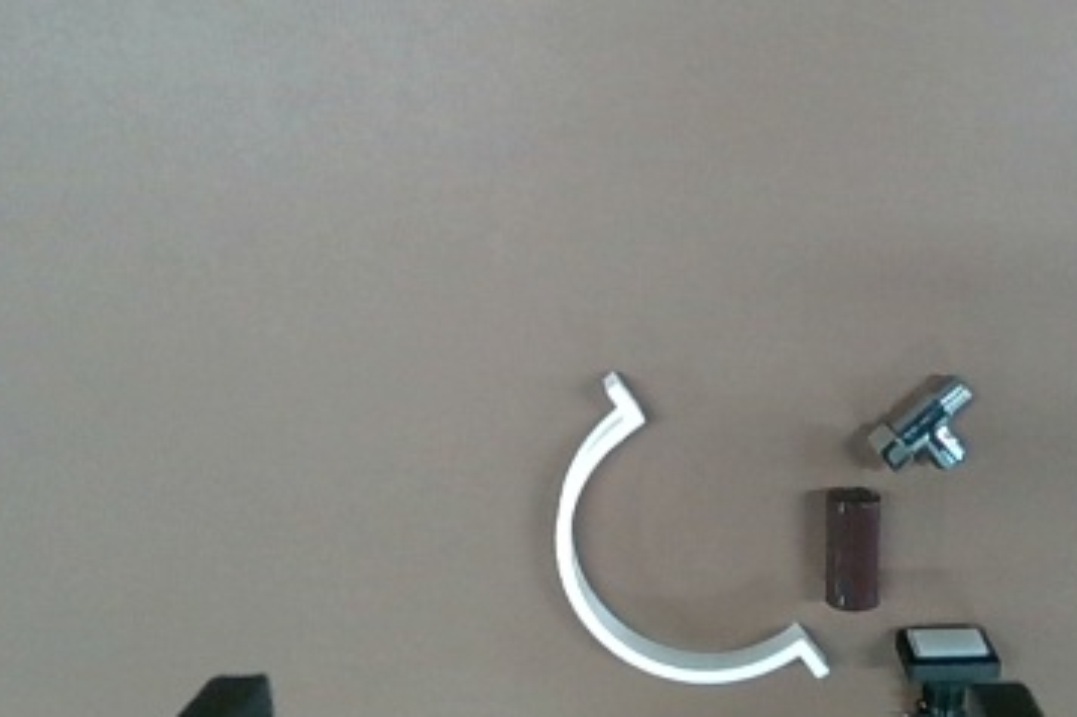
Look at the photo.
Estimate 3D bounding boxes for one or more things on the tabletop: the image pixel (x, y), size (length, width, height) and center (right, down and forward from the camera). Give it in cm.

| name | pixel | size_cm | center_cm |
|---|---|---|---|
| white curved plastic part | [624, 419] | [19.5, 9.4, 2.0] | [6.3, 11.1, 63.3] |
| dark brown cylinder | [851, 512] | [6.0, 2.4, 2.4] | [16.7, 10.0, 62.2] |

